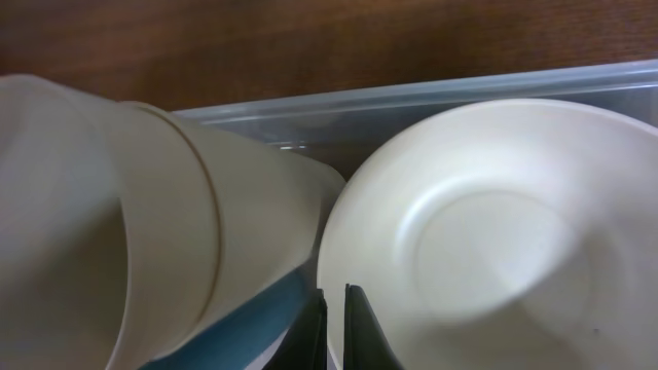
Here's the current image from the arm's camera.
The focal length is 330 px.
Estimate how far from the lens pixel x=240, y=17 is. 0.307 metres or so.
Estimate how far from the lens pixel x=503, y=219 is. 0.195 metres or so.
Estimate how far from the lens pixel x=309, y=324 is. 0.071 metres or so.
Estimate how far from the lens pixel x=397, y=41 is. 0.248 metres or so.
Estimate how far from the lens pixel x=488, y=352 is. 0.191 metres or so.
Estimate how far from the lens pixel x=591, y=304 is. 0.174 metres or so.
